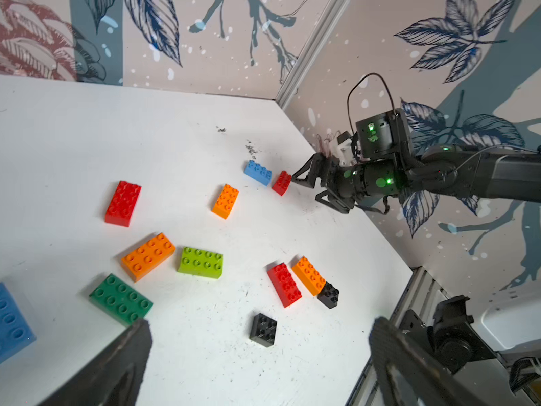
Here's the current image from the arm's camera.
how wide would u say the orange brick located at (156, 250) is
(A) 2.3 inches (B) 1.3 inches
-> (B)
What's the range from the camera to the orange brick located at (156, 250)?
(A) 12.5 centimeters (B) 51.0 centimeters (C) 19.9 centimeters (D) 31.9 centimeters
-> (D)
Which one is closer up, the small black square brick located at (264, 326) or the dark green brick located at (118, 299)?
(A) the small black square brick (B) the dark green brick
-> (B)
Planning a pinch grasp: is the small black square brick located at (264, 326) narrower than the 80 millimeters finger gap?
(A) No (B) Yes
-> (B)
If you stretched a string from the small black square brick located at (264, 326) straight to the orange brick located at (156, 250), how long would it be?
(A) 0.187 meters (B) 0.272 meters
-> (A)
